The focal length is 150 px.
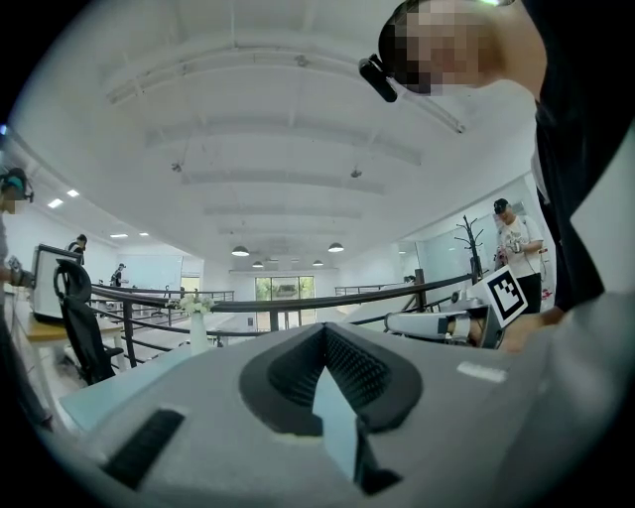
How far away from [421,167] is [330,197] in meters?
2.659

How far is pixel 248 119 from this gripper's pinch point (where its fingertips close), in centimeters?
317.1

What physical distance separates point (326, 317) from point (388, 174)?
20.357ft

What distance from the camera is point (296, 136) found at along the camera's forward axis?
2.221 meters

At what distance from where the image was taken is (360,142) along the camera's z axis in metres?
2.465

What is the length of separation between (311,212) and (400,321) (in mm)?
5139

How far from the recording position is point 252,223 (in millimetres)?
5414

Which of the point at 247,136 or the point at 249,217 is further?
the point at 249,217

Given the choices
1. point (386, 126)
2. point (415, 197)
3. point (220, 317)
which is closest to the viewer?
point (386, 126)

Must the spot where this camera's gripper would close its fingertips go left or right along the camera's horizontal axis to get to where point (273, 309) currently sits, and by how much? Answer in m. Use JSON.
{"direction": "left", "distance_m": 0.350}

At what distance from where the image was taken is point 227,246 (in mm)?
6571

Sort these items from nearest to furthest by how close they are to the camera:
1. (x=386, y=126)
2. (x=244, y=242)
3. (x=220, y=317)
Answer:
(x=386, y=126)
(x=220, y=317)
(x=244, y=242)

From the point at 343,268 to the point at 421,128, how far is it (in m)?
5.652

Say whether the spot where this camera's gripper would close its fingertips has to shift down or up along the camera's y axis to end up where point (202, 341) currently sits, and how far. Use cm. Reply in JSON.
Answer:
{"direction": "down", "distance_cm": 40.2}

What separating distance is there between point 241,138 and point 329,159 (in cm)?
189.9

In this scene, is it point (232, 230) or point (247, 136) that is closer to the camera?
point (247, 136)

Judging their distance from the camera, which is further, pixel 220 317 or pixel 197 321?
pixel 220 317

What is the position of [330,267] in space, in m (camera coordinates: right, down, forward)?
(0.447, 0.673, 6.742)

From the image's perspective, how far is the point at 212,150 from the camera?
2351 mm

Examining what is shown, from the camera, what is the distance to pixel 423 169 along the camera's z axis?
3.064 m

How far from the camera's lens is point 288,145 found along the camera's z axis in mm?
2630

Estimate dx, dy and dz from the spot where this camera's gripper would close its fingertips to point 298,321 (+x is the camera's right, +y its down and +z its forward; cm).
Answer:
(-113.1, 337.0, 685.6)

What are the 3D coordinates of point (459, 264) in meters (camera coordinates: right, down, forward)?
(4.186, 0.360, 3.581)

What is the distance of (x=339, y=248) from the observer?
4898 mm

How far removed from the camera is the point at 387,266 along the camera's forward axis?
4.602 meters

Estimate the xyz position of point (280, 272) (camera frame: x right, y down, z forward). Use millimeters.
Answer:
(-1871, 914, 6746)

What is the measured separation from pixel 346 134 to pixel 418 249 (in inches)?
174.76
